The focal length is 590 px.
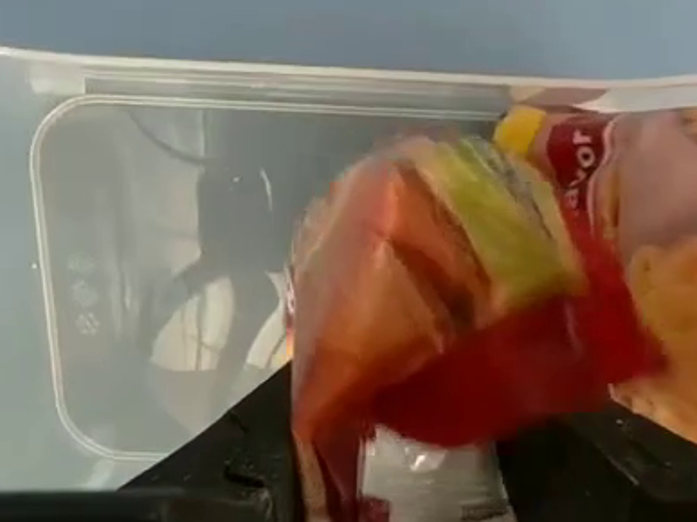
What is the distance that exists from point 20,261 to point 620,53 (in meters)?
0.20

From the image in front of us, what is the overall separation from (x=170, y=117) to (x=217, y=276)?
0.167 ft

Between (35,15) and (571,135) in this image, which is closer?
(571,135)

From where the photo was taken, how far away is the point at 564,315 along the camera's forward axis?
0.08m

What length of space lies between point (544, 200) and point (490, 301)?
0.76 inches

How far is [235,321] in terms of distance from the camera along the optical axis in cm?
19.6

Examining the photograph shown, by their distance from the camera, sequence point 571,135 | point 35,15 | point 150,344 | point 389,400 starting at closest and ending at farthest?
point 389,400
point 571,135
point 35,15
point 150,344

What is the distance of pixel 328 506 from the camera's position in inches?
2.93

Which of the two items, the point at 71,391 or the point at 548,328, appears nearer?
the point at 548,328

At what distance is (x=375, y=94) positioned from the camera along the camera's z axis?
0.579ft

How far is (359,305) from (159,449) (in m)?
0.17

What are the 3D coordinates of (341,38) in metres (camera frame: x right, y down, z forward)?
(-0.002, -0.065, 0.173)

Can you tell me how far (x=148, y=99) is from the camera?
177 millimetres

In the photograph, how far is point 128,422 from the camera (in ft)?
0.68

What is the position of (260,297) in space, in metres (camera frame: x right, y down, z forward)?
(-0.029, 0.012, 0.194)

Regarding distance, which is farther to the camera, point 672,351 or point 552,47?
point 552,47

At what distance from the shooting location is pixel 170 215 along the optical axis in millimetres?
186

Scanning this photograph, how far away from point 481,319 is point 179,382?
0.15m

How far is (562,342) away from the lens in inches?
3.03

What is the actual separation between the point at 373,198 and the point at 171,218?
0.12 m

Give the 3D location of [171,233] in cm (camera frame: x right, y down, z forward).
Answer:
(-5.6, -0.9, 18.8)

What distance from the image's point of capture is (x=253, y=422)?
7.3 centimetres

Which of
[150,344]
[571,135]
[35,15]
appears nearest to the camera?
[571,135]
